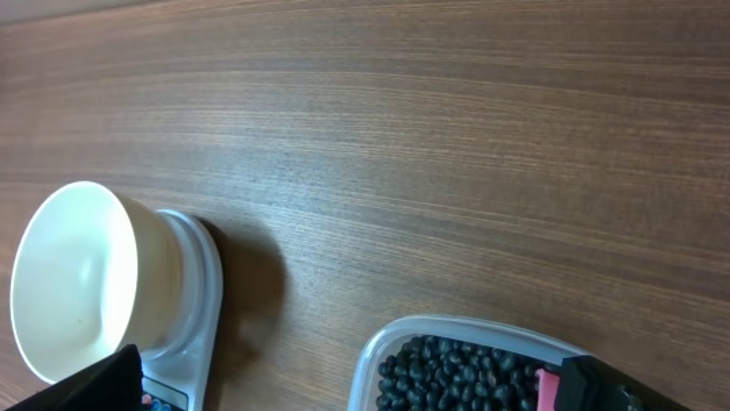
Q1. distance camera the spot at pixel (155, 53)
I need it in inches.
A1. Around 20.5 in

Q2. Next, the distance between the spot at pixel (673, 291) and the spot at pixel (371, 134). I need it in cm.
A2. Around 24.2 cm

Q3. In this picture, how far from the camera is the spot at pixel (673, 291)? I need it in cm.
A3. Around 27.1 cm

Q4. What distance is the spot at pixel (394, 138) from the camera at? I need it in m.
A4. Around 0.369 m

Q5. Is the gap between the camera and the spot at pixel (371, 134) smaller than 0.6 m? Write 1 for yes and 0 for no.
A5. 1

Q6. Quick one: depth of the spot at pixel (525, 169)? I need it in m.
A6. Around 0.321 m

